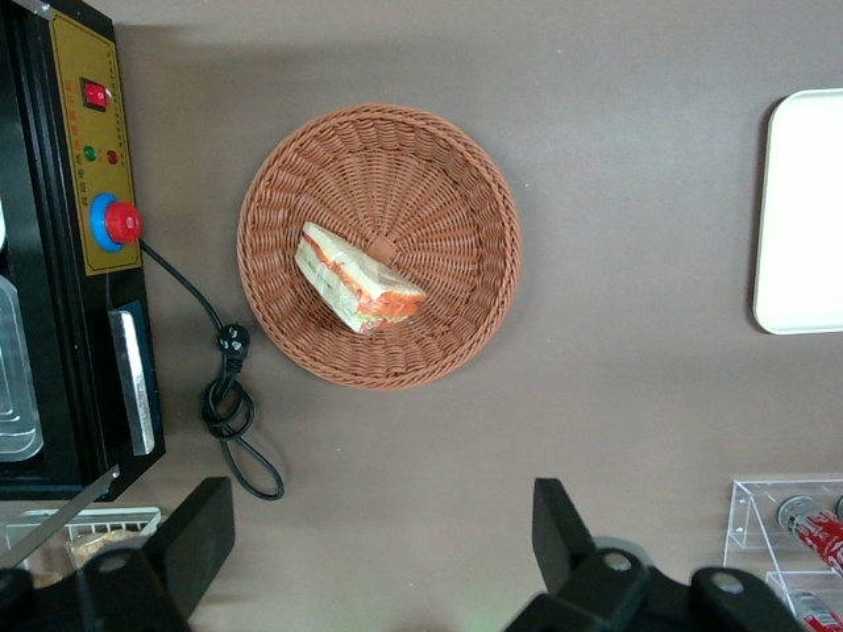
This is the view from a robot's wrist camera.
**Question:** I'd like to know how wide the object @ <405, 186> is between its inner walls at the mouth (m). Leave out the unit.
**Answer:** 0.273

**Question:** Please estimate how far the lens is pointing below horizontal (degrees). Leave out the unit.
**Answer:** 79

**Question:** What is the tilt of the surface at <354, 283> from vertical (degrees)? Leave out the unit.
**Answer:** 47

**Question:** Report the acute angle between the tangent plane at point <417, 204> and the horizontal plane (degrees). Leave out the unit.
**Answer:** 2

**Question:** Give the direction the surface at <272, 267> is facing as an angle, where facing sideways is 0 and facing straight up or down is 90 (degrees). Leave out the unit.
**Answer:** 34

